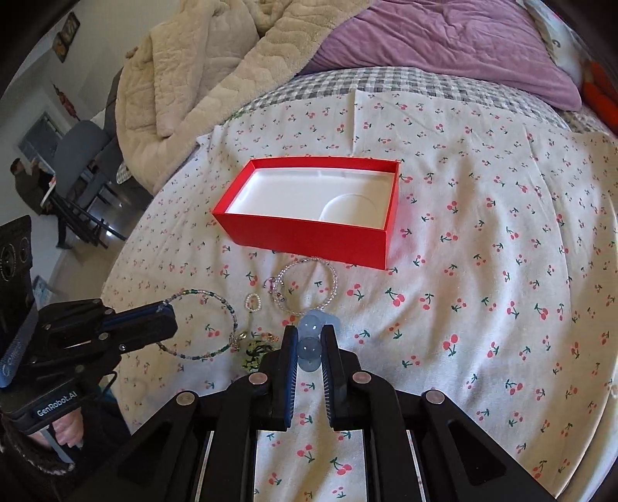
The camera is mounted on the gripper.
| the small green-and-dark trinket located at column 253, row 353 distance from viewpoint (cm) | 21.5 |
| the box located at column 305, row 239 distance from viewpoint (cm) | 21.8 |
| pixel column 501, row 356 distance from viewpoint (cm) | 14.2 |
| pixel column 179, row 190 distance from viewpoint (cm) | 45.0 |
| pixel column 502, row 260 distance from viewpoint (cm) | 16.9 |
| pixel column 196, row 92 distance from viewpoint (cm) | 51.9 |
